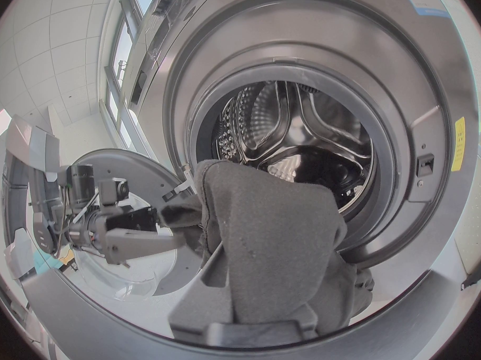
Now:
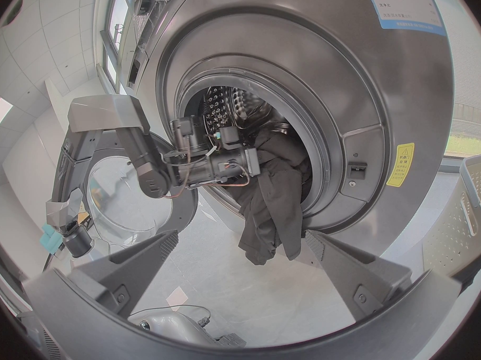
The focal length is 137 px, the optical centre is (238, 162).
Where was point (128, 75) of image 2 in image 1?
[130, 96]
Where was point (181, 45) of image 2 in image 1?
[204, 44]
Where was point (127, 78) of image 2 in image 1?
[128, 99]
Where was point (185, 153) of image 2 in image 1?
moved
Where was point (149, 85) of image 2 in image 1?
[155, 102]
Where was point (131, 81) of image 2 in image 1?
[134, 101]
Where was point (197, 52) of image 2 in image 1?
[225, 49]
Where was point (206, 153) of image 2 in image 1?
moved
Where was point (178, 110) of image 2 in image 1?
[190, 128]
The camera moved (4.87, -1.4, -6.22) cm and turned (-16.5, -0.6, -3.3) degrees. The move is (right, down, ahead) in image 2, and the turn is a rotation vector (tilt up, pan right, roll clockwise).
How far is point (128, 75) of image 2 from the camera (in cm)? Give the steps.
In image 1: (130, 96)
Lens distortion: too large to triangulate
Estimated depth ~ 25.8 cm
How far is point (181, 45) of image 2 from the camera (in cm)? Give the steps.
In image 1: (204, 44)
Lens distortion: too large to triangulate
Estimated depth ~ 14.8 cm
